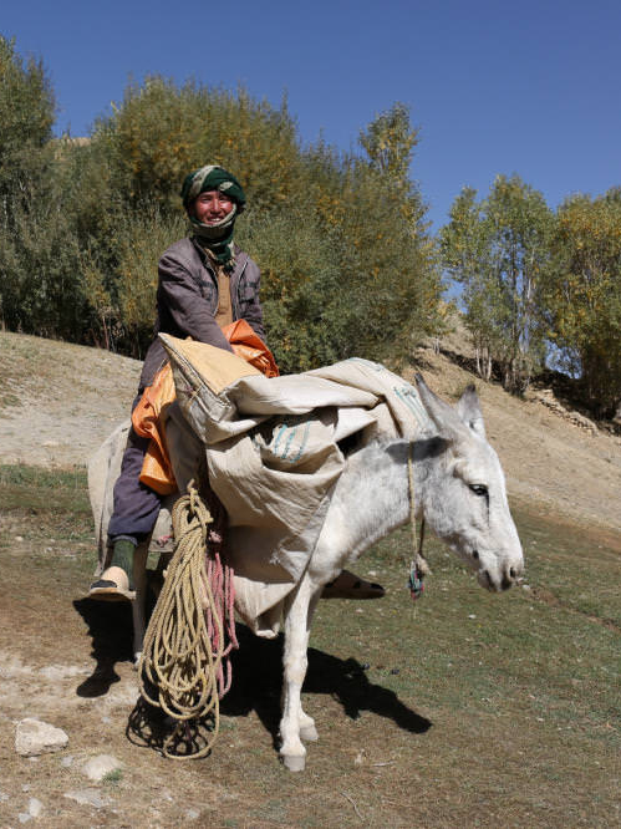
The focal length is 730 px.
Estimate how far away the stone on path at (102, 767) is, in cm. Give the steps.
Opposite edges: (85, 776), (118, 759)
Actual size ≈ 19.4 cm
Apparent size = √((118 - 85)² + (776 - 759)²) = 37 px
Distance = focal length · actual size / apparent size = 730 · 19.4 / 37 = 382.8 cm
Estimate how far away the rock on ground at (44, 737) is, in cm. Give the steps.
Opposite edges: (14, 737), (68, 737)
Actual size ≈ 28.9 cm
Apparent size = 68 - 14 = 54 px
Distance = focal length · actual size / apparent size = 730 · 28.9 / 54 = 390.7 cm
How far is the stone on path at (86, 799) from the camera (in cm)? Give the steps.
Opposite edges: (65, 792), (110, 801)
Actual size ≈ 22.3 cm
Apparent size = √((110 - 65)² + (801 - 792)²) = 46 px
Distance = focal length · actual size / apparent size = 730 · 22.3 / 46 = 353.9 cm
